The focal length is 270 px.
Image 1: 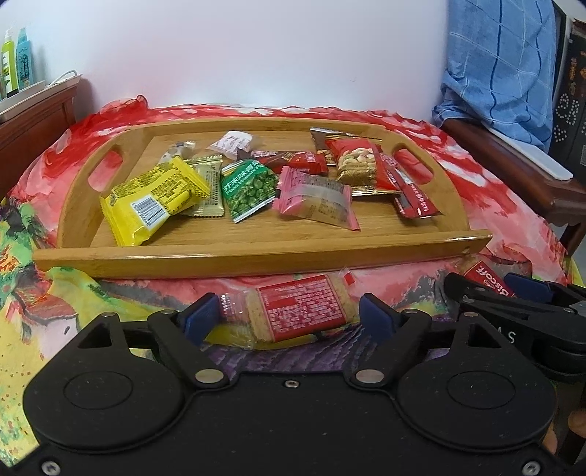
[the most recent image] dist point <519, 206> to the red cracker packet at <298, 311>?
Point <519, 206> and the red cracker packet at <298, 311> sit about 41.2 cm from each other.
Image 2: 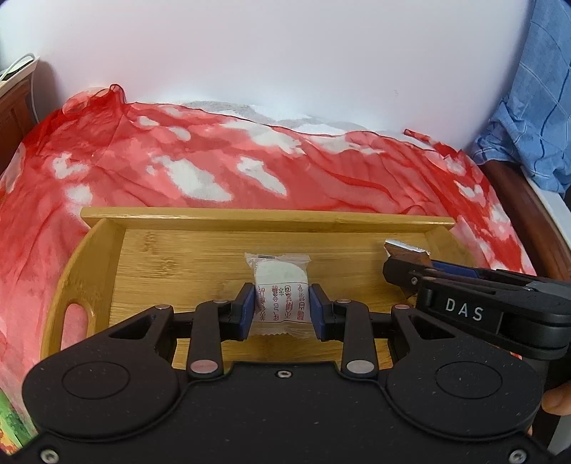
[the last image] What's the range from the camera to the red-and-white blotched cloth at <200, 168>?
The red-and-white blotched cloth at <200, 168> has a depth from the camera of 27.3 cm.
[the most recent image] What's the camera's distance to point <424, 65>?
Looking through the camera, point <424, 65> is about 37.3 cm away.
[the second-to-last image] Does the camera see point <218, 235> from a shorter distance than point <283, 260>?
No.
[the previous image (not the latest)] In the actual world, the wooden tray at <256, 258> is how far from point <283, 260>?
Point <283, 260> lies at a distance from the wooden tray at <256, 258> of about 1.7 cm.
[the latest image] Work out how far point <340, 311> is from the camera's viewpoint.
The depth of point <340, 311> is 10.1 cm.
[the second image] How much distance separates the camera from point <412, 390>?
Seen from the camera, point <412, 390> lies at a depth of 4.7 cm.
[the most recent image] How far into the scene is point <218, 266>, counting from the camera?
As far as I can tell, point <218, 266> is 19.6 cm from the camera.
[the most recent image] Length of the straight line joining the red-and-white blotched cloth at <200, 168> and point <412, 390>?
The Euclidean distance from the red-and-white blotched cloth at <200, 168> to point <412, 390> measures 27.4 cm.
